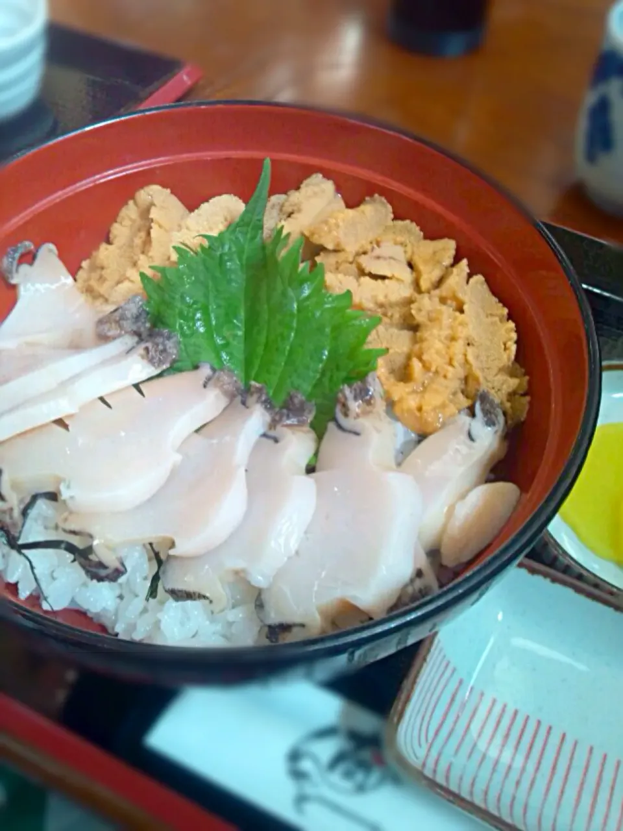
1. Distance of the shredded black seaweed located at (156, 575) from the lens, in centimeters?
It's 25.2 centimeters away.
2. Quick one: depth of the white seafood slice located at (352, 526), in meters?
It's roughly 0.245 meters from the lens.
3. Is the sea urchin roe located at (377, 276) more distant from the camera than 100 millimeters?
Yes
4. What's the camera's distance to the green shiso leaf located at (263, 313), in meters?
It's 0.277 meters away.
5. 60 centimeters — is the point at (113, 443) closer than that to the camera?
Yes
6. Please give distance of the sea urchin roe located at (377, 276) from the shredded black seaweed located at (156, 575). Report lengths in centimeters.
Close to 9.4 centimeters.
